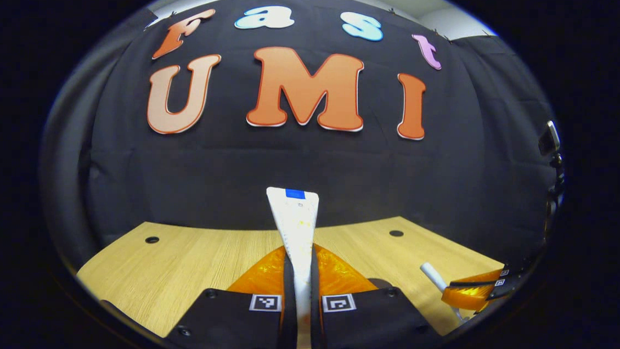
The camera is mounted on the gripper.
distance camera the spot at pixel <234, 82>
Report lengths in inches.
18.8 in
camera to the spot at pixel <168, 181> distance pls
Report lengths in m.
0.501 m
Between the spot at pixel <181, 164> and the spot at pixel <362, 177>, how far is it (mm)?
663 mm
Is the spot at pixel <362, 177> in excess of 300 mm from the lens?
Yes
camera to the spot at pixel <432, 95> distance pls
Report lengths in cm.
60.9 cm
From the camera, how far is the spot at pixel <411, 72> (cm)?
56.5 cm
